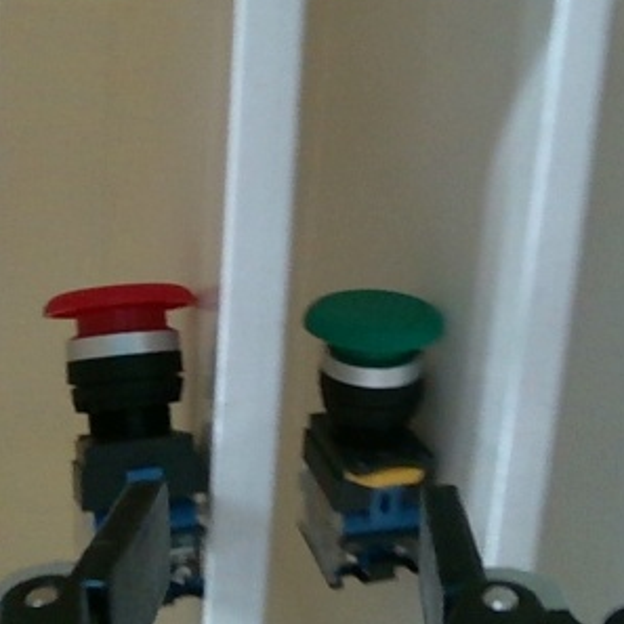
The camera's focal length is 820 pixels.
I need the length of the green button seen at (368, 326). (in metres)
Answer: I'd guess 0.036 m.
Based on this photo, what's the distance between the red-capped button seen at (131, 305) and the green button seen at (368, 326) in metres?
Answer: It's about 0.062 m.
